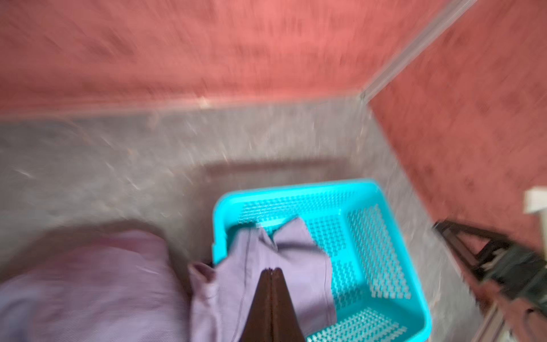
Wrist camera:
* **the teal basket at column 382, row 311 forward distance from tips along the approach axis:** 0.156 meters
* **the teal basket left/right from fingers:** 0.219 meters right
